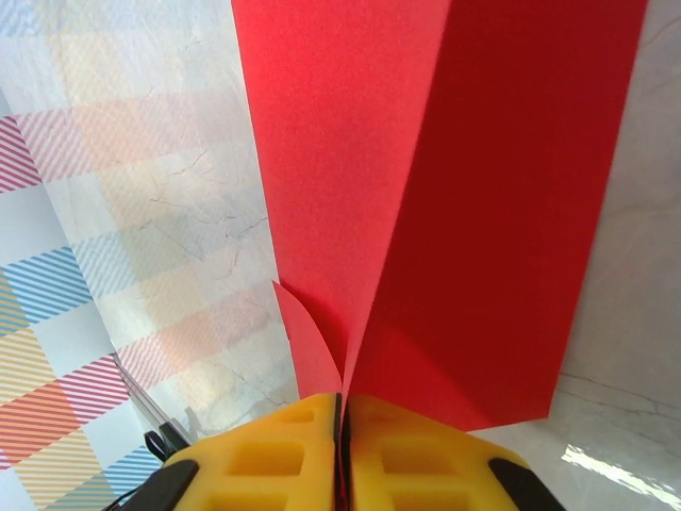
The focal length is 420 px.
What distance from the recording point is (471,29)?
6.4 centimetres

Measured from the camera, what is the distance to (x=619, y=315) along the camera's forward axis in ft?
0.226

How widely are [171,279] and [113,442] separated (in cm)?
53.2

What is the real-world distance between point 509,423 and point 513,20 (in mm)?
79

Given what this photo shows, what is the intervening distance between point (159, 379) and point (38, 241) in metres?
0.289

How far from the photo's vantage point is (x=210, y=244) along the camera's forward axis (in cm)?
18.5

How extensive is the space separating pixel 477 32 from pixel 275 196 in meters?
0.079

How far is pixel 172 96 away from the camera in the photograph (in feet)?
0.524

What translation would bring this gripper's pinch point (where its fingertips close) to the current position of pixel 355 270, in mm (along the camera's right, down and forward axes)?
(4, -32, 15)

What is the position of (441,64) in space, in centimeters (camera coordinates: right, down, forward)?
(1.8, -3.2, 6.9)

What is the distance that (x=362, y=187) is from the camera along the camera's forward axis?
96 millimetres

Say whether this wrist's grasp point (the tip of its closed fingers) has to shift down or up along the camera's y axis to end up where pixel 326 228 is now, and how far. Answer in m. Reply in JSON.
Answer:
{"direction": "up", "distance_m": 0.043}

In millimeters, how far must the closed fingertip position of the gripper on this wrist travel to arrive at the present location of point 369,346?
20

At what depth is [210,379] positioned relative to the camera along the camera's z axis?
0.270 m

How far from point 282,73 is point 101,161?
21.6 centimetres

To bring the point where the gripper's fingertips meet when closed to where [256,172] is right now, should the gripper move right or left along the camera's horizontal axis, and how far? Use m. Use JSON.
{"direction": "left", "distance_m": 0.027}

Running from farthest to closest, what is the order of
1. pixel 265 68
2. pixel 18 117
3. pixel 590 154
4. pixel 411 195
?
1. pixel 18 117
2. pixel 265 68
3. pixel 411 195
4. pixel 590 154

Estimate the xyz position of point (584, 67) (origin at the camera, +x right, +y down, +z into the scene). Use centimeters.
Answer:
(3.5, -2.7, 5.8)

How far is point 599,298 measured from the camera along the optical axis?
7.0 cm

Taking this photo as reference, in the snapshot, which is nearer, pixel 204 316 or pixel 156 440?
pixel 204 316

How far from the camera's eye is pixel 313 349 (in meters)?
0.143

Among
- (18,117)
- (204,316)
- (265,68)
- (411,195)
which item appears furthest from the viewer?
(18,117)

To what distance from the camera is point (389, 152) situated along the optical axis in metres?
0.085

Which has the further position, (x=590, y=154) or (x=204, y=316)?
(x=204, y=316)

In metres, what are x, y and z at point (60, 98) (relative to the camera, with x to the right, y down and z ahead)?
(-0.192, -0.111, 0.289)

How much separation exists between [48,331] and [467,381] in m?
0.632

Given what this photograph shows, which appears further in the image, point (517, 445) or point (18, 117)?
point (18, 117)
